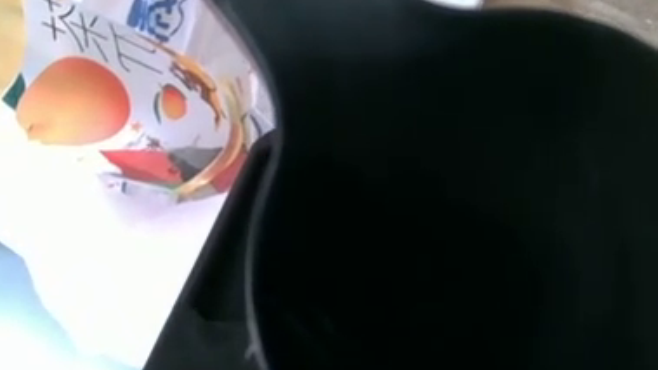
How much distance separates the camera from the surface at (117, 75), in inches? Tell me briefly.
Maybe 9.2 inches.
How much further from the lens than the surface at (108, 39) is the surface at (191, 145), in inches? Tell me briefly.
Around 1.4 inches deeper.
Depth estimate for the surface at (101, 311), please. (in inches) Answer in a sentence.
It's 10.0 inches away.
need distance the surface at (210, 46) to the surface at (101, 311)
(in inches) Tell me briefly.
Best guess: 6.3 inches.
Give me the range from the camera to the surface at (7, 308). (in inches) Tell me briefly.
64.6 inches, roughly.
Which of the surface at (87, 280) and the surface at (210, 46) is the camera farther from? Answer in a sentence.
The surface at (210, 46) is farther.
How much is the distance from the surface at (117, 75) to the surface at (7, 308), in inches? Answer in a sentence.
They're about 66.5 inches apart.
